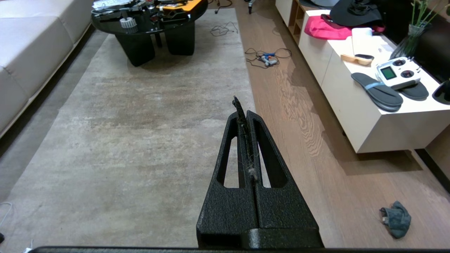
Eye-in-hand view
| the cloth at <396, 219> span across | 0.12 m |
